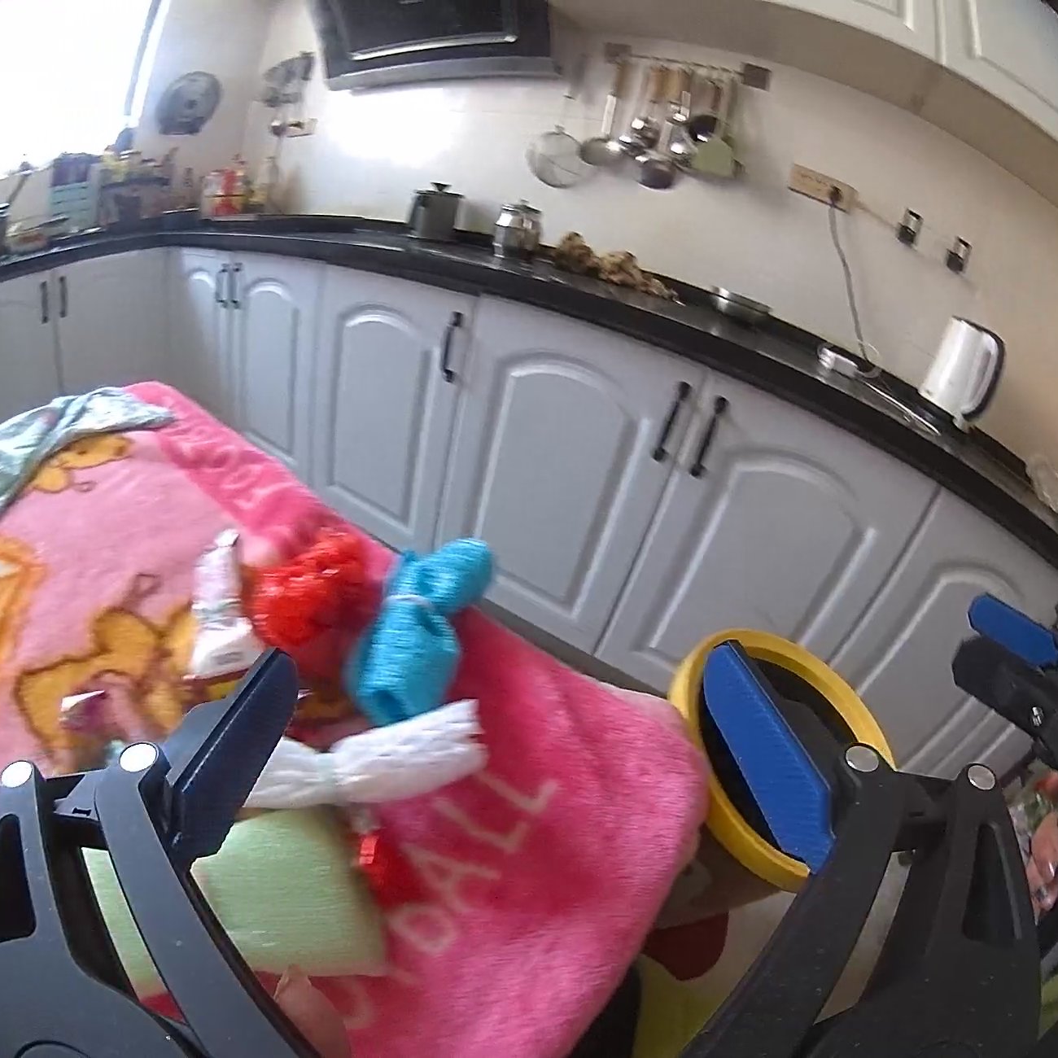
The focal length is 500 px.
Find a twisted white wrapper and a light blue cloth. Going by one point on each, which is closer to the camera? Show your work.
Twisted white wrapper: pixel (420, 754), depth: about 19.8 cm
Light blue cloth: pixel (402, 662), depth: about 24.6 cm
Compare the depths: 19.8 < 24.6
Answer: twisted white wrapper
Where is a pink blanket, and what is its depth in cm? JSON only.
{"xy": [546, 861], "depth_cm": 20.8}
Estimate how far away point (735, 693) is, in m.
0.10
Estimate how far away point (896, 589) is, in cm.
58.7
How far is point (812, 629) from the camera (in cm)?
69.2
